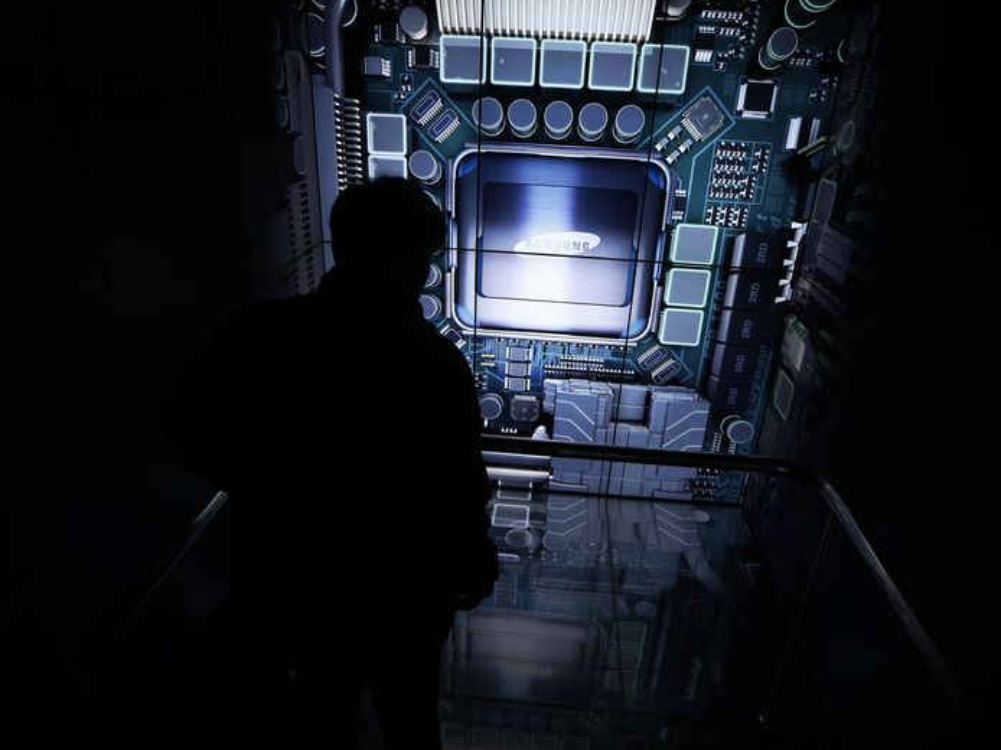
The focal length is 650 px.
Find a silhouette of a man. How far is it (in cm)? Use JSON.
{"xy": [346, 478], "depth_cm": 153.9}
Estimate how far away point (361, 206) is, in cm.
150.5
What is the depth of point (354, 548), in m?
1.586
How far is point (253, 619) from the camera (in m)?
1.613
